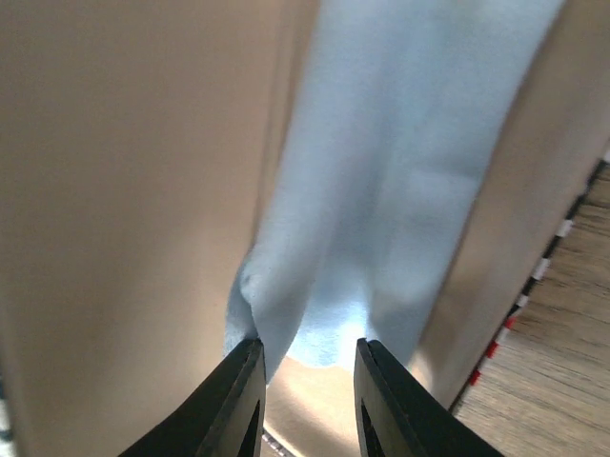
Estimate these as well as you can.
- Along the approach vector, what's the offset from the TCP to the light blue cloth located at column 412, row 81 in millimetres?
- 17mm from the fingertips.
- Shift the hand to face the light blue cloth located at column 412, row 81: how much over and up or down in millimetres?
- Move 22mm to the right and 66mm up to align with the light blue cloth located at column 412, row 81.
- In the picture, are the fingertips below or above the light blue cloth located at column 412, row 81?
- In the picture, the fingertips are below the light blue cloth located at column 412, row 81.
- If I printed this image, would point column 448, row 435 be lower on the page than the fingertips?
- Yes.
